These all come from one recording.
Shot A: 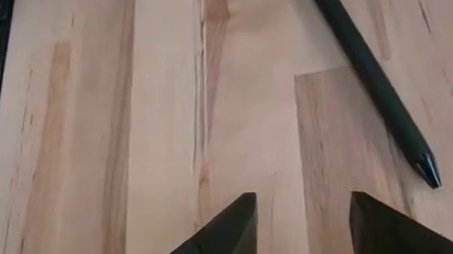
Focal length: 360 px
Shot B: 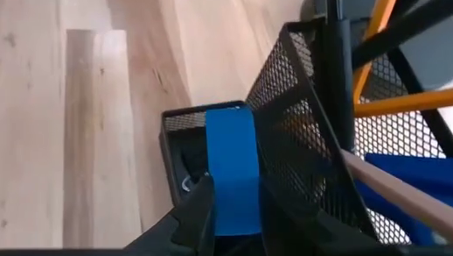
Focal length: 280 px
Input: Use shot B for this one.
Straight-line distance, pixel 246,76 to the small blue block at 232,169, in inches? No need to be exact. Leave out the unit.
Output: 6
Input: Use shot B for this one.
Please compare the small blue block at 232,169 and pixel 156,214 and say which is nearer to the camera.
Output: small blue block at 232,169
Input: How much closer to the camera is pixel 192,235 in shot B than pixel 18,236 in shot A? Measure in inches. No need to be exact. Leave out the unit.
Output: 6
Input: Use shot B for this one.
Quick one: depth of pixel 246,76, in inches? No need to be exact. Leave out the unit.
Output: 9
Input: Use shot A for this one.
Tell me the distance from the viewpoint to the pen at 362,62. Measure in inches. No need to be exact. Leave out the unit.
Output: 6
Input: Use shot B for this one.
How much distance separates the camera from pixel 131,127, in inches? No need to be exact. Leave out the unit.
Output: 8
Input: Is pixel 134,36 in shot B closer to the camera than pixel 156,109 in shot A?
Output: nope
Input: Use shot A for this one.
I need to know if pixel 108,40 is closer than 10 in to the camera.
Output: yep
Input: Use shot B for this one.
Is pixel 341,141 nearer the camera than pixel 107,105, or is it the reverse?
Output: pixel 341,141
